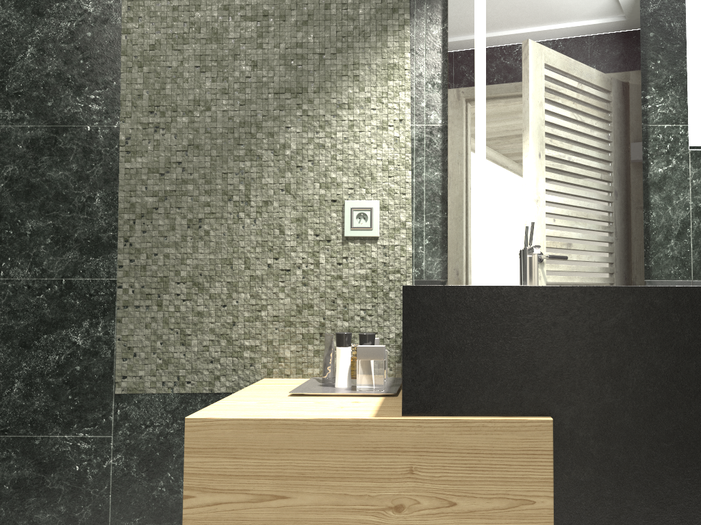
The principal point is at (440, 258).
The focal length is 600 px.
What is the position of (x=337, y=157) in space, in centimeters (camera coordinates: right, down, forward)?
(-36, -36, 213)

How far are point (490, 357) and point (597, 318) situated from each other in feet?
0.93

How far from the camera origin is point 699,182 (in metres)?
2.12

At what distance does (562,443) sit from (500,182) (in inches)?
37.4

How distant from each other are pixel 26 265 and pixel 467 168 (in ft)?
5.24

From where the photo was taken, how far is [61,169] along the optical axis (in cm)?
214

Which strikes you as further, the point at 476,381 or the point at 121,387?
the point at 121,387

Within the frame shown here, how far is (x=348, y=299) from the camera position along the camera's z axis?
2103mm

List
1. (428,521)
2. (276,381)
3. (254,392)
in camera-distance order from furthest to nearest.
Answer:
1. (276,381)
2. (254,392)
3. (428,521)

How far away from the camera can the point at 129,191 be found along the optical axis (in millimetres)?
2131

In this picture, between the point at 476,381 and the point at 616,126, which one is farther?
the point at 616,126

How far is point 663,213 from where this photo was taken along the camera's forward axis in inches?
83.4

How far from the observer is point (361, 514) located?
4.72 feet

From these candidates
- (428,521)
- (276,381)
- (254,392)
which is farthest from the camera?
(276,381)

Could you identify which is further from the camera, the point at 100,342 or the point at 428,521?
the point at 100,342

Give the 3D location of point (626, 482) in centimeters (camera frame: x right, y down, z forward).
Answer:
(45, 55, 146)

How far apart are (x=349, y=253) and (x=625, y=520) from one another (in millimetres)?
1207

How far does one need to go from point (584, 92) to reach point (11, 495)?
2.44 meters

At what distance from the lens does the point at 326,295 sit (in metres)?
2.10

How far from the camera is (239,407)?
5.19 feet

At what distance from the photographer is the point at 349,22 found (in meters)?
2.16

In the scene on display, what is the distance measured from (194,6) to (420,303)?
149cm

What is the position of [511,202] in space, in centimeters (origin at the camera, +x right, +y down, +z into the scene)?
(25, -19, 208)
